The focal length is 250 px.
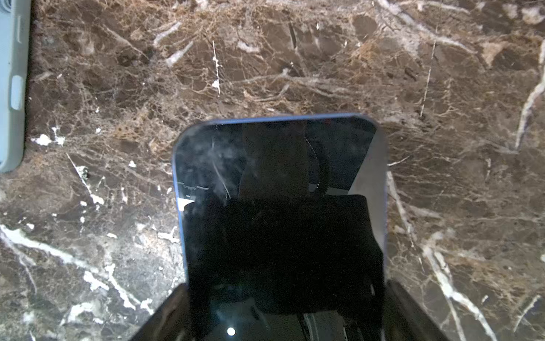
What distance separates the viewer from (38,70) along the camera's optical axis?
18.5cm

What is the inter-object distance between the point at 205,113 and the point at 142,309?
13.3 centimetres

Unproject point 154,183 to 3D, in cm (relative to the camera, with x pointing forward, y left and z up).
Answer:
(17.8, 8.1, -0.8)

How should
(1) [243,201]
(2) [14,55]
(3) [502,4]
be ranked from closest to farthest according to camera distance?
(1) [243,201], (3) [502,4], (2) [14,55]

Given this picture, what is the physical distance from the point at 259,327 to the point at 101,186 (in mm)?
151

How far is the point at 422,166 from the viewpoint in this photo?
6.17 inches

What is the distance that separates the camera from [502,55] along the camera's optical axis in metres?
0.15

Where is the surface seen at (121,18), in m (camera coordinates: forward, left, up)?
(0.177, 0.107, 0.101)

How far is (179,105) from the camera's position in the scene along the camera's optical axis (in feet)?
0.57

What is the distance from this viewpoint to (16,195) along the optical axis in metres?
0.19

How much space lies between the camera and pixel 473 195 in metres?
0.15

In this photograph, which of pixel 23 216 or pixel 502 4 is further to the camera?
pixel 23 216

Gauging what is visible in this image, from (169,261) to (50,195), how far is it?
96mm

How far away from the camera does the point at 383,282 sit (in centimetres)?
9.0

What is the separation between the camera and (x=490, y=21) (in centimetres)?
14.8

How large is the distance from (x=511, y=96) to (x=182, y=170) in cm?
20.2

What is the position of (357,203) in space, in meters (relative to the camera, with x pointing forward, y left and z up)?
(0.087, -0.031, -0.011)

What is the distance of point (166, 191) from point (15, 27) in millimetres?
154

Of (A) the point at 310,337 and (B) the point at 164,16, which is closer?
(A) the point at 310,337

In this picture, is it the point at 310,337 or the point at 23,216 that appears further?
the point at 23,216

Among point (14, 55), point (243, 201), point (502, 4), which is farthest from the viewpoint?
point (14, 55)

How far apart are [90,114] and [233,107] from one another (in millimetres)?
102

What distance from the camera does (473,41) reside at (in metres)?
0.15
